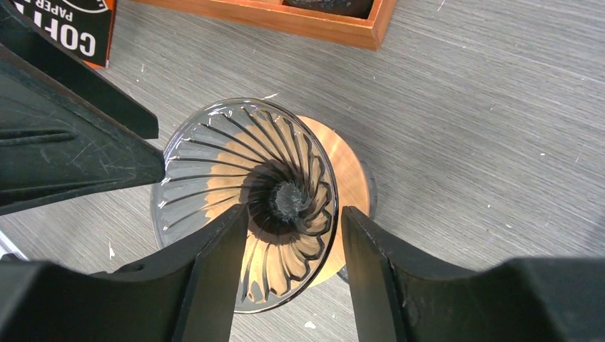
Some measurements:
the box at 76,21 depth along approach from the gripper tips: 30 cm
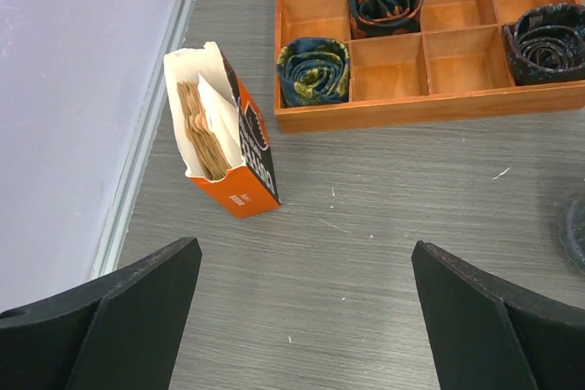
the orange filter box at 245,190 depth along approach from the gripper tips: 15 cm
